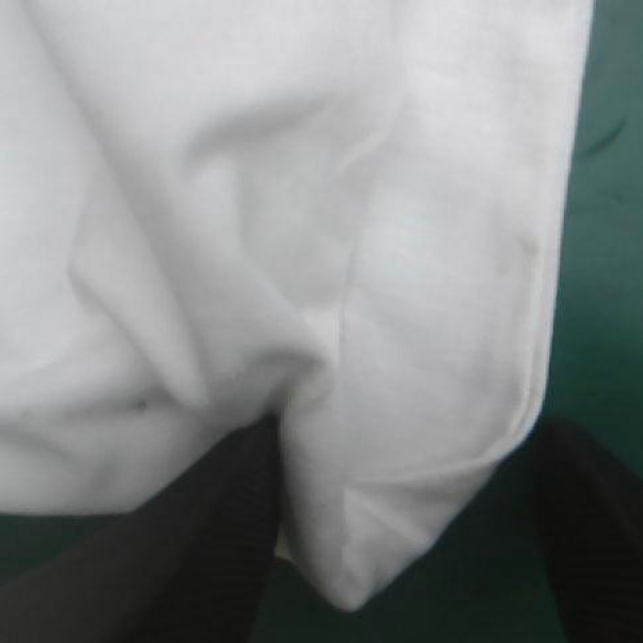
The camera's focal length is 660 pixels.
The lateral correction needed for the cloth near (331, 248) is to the left.
